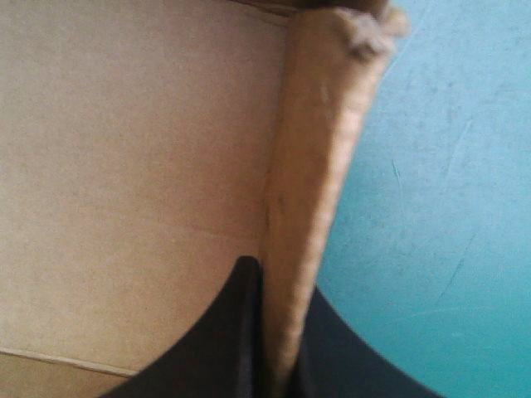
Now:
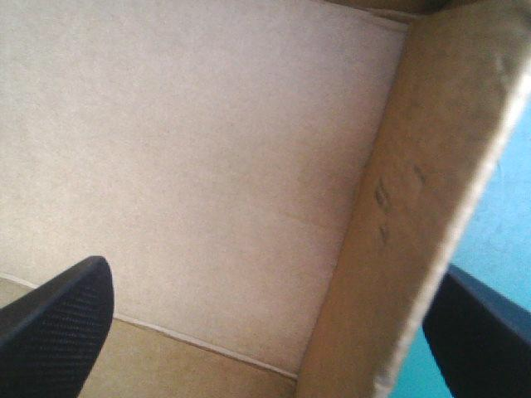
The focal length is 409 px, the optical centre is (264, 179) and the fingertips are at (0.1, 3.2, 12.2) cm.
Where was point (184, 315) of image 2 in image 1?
[96, 344]
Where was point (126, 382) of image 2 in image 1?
out of view
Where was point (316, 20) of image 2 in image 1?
[200, 16]
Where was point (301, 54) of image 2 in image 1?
[188, 55]
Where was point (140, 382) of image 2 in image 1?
out of view
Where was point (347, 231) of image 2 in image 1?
[260, 239]
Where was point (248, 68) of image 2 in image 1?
[130, 72]
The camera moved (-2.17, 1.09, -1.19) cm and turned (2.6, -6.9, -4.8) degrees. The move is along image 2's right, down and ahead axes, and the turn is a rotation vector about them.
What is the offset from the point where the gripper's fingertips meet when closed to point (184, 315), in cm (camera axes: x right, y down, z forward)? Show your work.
In image 1: (96, 344)
Lens distortion: small
Corrected for the turn = (96, 344) rotated by (-2.6, 6.9, 4.8) degrees = (135, 346)
Parallax in x = 135 - 184 = -49 px
Pixels from centre = 135 - 264 = -129 px
Depth = (focal length * move right - pixels from centre * move ahead) / parallax = (409 * (-2.17) - (-129) * (-1.19)) / (-49) = (-887.53 - 153.51) / (-49) = -1041.04 / (-49) = 21.2 cm
Right of the camera = (x - centre x) * depth / focal length = (184 - 264) * 21.2 / 409 = -4.1 cm
Down from the camera = (y - centre y) * depth / focal length = (315 - 179) * 21.2 / 409 = 7.0 cm
From the fingertips = (right, down, depth) - fingertips = (-4.1, 7.0, 21.2) - (0.1, 3.2, 12.2) = (-4.2, 3.8, 9.0) cm
Would closing now pinch that exact spot? no
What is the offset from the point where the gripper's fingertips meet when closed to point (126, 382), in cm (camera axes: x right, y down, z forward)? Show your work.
In image 1: out of view, so can't triangulate
Estimated depth: about 19.6 cm
Right of the camera: about -6.5 cm
Down from the camera: about 9.6 cm
From the fingertips = (right, down, depth) - fingertips = (-6.5, 9.6, 19.6) - (0.1, 3.2, 12.2) = (-6.6, 6.4, 7.4) cm
Would closing now pinch that exact spot? no
